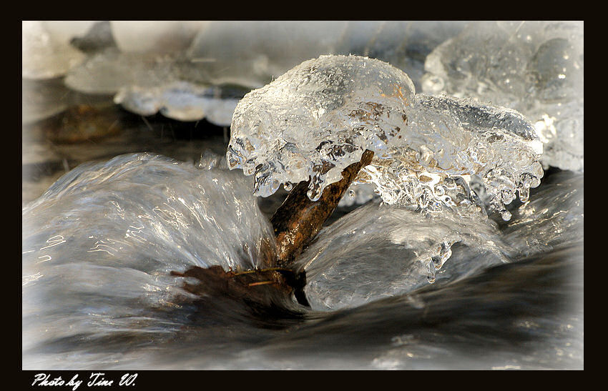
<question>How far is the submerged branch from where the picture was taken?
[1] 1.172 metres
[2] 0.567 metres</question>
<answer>[2] 0.567 metres</answer>
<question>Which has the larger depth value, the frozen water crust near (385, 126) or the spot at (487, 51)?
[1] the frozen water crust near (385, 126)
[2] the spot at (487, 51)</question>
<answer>[2] the spot at (487, 51)</answer>
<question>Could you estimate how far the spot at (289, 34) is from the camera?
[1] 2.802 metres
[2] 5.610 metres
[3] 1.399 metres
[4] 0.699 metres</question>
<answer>[4] 0.699 metres</answer>
